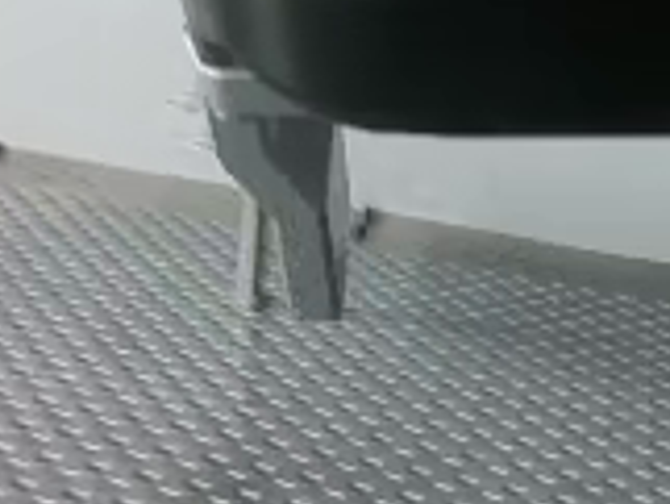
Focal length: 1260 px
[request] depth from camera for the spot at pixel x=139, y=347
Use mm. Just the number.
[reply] 598
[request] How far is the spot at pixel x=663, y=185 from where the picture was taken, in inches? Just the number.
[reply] 46.6
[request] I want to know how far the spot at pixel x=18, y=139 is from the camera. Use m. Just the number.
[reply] 1.384
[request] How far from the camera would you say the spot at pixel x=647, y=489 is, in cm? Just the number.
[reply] 52.0
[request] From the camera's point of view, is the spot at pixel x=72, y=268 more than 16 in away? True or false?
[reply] true
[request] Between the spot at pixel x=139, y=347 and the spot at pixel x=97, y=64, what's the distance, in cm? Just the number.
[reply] 77.3
